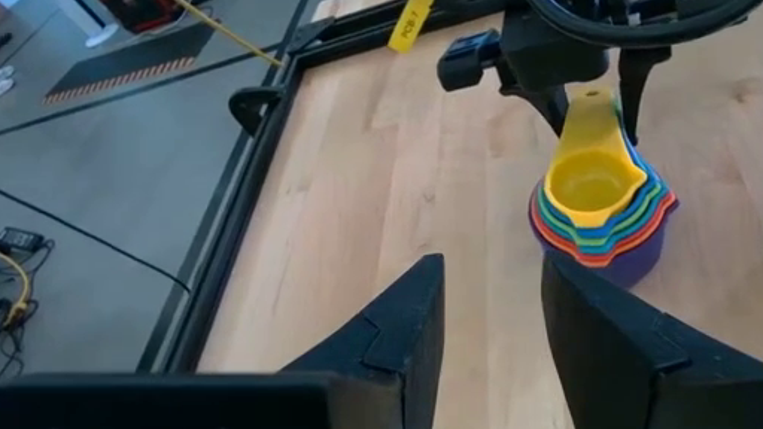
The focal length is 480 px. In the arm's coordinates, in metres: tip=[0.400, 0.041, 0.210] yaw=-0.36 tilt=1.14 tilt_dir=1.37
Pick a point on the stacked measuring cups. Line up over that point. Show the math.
Stacked measuring cups: at (602, 209)
Where the gripper would land: below the picture
Offset right in the picture ≈ 0.036 m
Offset up in the picture ≈ 0.124 m
Picture right, in the arm's axes = (cos(yaw), sin(yaw)) = (cos(-0.36), sin(-0.36)) = (0.936, -0.352)
Picture up, in the arm's axes = (-sin(yaw), cos(yaw)) = (0.352, 0.936)
Move = offset right × picture right + offset up × picture up = 0.036 × (0.936, -0.352) + 0.124 × (0.352, 0.936) = (0.077, 0.103) m
New position = tip + move = (0.400, 0.041) + (0.077, 0.103) = (0.477, 0.144) m
Distance to move = √(0.077² + 0.103²) = 0.129 m
Lined up already (within 0.02 m)? 0.129 ≥ 0.02, so no
